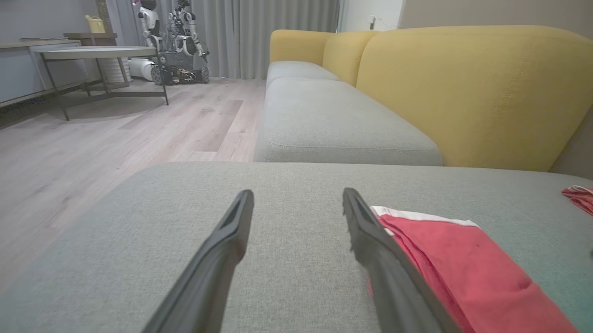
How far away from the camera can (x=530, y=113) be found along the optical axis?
0.551m

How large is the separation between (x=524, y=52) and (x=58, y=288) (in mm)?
941

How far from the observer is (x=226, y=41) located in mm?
3291

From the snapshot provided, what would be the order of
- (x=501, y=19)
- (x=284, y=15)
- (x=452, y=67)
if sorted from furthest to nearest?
(x=284, y=15) > (x=501, y=19) > (x=452, y=67)

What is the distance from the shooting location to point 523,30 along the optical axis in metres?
0.529

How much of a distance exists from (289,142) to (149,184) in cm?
35.9

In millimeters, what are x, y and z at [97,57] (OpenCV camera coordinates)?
(-1379, -831, 1498)

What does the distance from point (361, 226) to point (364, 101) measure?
1.007m

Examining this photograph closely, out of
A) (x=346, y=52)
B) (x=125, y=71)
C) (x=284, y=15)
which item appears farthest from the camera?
(x=284, y=15)

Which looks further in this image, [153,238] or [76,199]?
[76,199]

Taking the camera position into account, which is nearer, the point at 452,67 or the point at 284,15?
the point at 452,67

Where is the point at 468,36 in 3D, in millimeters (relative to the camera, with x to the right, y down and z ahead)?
(536, -438, 679)

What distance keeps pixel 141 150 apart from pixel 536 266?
1.545 m

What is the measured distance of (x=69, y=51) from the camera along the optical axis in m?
1.402

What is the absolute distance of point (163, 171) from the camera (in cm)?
41.1

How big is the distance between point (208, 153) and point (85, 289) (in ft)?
3.657

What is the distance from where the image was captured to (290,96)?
38.82 inches

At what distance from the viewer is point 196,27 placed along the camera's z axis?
2.855 meters

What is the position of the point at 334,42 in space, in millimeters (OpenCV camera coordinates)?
(365, -1285, 2137)

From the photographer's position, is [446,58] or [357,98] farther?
[357,98]

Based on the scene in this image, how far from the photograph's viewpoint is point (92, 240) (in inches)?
10.38

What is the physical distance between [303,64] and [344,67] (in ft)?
2.099

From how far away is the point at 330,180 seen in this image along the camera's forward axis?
0.395m
